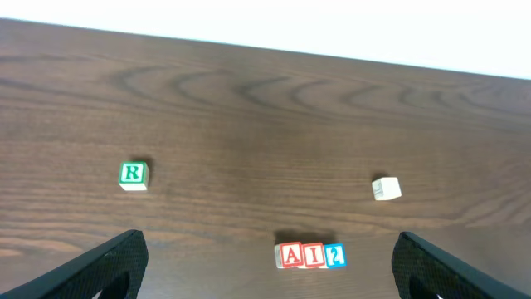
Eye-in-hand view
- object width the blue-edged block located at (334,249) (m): 0.028
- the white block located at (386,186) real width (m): 0.039
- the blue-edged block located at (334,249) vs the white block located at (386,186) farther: white block
